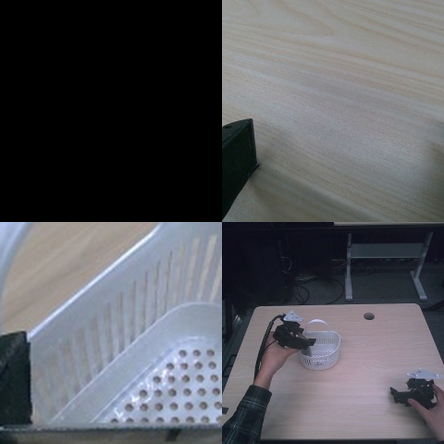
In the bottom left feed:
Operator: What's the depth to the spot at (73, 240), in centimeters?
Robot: 30.5 centimeters
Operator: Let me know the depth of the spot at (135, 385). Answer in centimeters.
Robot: 24.3 centimeters
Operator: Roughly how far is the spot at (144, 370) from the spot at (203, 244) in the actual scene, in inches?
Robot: 3.4 inches
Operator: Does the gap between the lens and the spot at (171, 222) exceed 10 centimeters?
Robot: yes
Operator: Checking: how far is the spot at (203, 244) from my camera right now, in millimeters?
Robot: 194 millimeters
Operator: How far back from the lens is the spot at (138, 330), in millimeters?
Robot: 220 millimeters
